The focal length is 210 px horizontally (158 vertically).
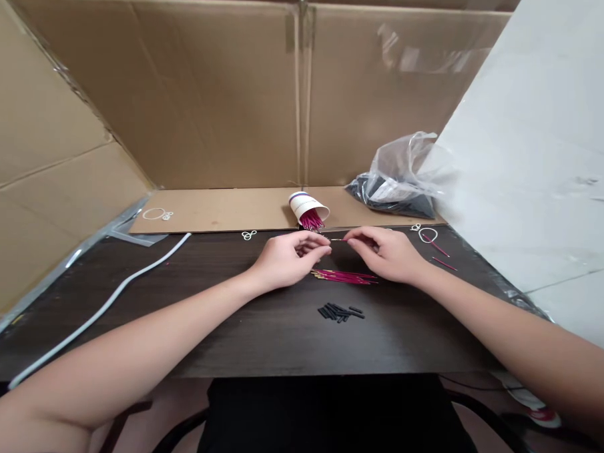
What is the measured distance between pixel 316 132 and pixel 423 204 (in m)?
0.316

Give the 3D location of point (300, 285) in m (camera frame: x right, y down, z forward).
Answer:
(-0.002, 0.131, 0.358)

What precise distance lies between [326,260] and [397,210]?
9.07 inches

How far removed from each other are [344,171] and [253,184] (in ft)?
0.822

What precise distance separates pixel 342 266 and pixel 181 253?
0.314 meters

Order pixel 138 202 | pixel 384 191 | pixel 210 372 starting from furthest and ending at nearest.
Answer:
pixel 138 202
pixel 384 191
pixel 210 372

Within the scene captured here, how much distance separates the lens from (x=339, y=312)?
0.322 meters

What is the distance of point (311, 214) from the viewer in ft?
1.558

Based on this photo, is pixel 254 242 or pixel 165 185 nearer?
pixel 254 242

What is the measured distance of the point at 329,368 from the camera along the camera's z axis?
0.267 meters

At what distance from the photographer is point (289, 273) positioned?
1.001 ft

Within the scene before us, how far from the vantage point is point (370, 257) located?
1.066 feet

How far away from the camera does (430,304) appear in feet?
1.100

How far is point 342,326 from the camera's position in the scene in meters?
0.306

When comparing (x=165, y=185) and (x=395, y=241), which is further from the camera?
(x=165, y=185)

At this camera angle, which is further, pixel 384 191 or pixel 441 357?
pixel 384 191

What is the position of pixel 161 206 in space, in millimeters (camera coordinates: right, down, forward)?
(-343, -64, 528)

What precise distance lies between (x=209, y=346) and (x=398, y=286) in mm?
307

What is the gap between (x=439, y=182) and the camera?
0.477m

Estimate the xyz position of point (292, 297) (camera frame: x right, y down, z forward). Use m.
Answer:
(-0.015, 0.150, 0.342)

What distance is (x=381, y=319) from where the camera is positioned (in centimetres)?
31.4

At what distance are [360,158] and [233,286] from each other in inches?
18.92

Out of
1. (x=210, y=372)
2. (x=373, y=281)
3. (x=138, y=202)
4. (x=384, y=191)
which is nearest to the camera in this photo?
(x=210, y=372)
